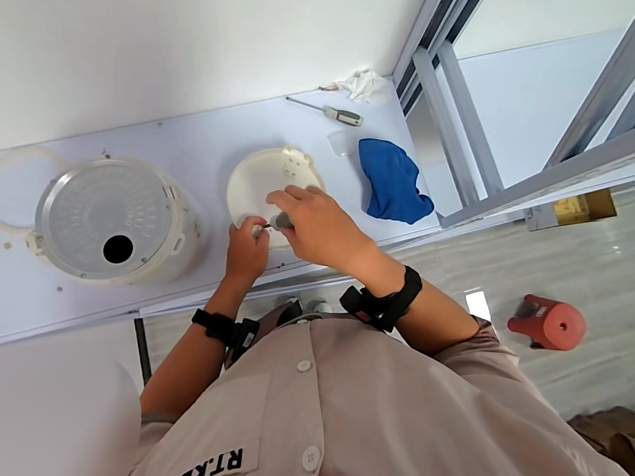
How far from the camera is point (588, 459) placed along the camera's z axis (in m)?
0.20

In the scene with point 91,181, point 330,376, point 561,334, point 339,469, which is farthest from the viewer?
point 561,334

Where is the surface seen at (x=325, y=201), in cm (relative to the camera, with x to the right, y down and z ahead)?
(1.0, -4.7, 36.8)

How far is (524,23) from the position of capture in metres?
0.73

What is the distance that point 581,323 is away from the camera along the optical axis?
4.564 feet

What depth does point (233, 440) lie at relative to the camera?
238 millimetres

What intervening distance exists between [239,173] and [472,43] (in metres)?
0.80

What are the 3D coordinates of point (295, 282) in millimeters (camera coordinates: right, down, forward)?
(-118, 244, 1553)

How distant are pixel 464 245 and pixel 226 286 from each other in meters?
1.77

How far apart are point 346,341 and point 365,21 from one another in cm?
62.5

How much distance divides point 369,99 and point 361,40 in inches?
4.73

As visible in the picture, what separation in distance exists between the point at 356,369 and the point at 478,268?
178.9cm

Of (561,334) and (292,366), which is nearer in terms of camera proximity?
(292,366)

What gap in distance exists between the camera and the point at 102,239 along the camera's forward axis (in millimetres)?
421

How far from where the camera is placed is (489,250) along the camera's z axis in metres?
1.74

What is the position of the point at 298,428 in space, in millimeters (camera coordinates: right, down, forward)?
(-16, 157, 235)

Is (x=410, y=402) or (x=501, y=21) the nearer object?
(x=410, y=402)

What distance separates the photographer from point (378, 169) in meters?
0.59

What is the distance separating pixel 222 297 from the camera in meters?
0.48

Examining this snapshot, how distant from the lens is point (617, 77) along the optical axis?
0.968 ft

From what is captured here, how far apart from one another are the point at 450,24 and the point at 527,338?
1.69 m

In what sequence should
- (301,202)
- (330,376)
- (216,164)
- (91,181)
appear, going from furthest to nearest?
1. (216,164)
2. (91,181)
3. (301,202)
4. (330,376)

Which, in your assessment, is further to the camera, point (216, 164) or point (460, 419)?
point (216, 164)
